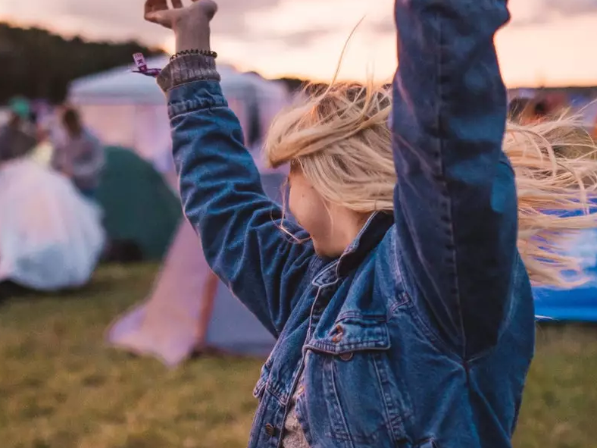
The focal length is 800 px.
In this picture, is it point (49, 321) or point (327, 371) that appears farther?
point (49, 321)

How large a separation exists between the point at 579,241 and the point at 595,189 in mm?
5501

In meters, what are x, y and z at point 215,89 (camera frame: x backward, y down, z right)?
(-1.66, -0.28, -0.17)

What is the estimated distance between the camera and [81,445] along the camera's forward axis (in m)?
4.54

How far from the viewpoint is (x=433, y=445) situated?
1.27m

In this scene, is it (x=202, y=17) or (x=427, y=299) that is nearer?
(x=427, y=299)

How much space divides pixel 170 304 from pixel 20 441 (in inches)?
81.4

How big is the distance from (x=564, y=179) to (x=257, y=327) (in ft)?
16.3

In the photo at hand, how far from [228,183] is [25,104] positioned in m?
27.4

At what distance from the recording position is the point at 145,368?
601cm

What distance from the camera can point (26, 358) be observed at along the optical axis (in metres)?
6.17

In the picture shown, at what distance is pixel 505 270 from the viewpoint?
114 centimetres

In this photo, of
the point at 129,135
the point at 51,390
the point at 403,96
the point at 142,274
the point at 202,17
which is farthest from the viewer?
the point at 129,135

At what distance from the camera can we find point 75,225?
8682 mm

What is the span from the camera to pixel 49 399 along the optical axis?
5.26 meters

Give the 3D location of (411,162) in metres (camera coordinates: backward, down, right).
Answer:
(-1.10, -0.08, 0.15)

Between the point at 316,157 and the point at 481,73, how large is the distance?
480 mm

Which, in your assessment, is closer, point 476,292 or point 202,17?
point 476,292

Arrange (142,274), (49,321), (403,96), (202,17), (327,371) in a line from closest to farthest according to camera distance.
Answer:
(403,96)
(327,371)
(202,17)
(49,321)
(142,274)

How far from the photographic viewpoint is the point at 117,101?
763 inches

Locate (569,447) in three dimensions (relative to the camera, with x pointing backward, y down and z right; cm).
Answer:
(-468, 123, 148)

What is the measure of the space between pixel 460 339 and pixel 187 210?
692mm

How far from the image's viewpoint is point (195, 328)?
622 centimetres
